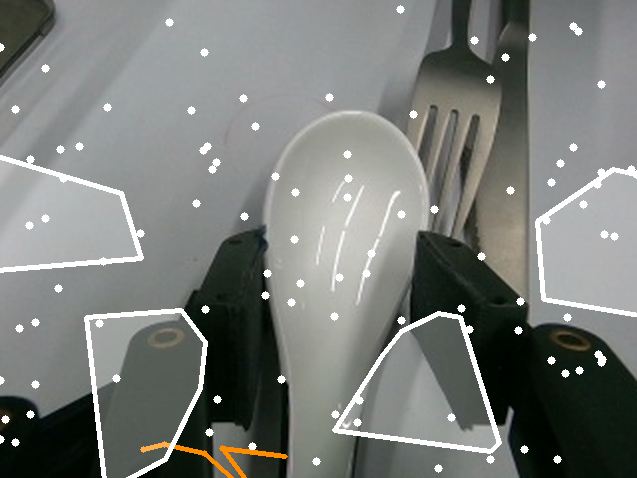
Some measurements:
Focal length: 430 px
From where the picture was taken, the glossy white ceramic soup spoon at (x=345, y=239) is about 9.6 cm away.
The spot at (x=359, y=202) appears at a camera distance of 9.7 cm.
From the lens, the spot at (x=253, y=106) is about 13.8 cm away.
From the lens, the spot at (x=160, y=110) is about 13.4 cm away.
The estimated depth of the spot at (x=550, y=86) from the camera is 15.2 cm.
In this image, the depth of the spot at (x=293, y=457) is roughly 8.4 cm.
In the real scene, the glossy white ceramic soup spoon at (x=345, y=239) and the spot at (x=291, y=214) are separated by 1.3 cm, point to point.
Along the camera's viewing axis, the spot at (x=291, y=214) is 9.5 cm out.
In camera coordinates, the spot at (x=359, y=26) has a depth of 15.8 cm.
